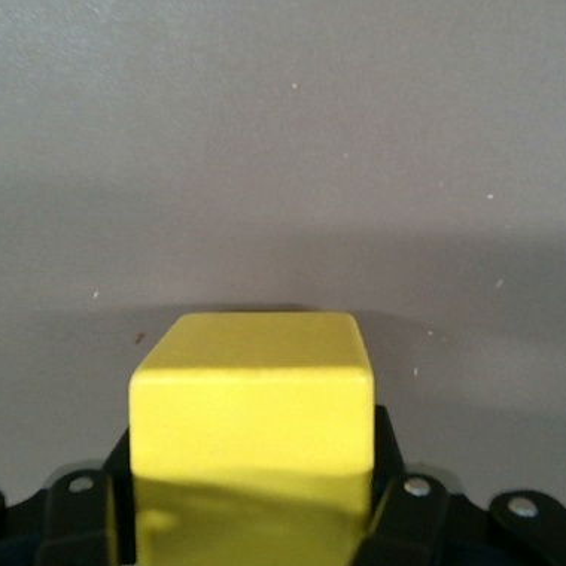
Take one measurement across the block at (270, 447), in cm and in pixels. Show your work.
True size ≈ 4.9 cm
Endpoints: (131, 447), (371, 447)
Size in the image = 371 - 131 = 240 px
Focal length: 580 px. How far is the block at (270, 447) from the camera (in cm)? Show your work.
Distance from the camera = focal length × true size / size in the image = 580 × 4.9 / 240 = 11.8 cm
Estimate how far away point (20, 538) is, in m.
0.105
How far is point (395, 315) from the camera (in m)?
0.179
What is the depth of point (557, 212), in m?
0.173
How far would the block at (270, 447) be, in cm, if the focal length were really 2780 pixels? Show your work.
Distance from the camera = focal length × true size / size in the image = 2780 × 4.9 / 240 = 56.8 cm
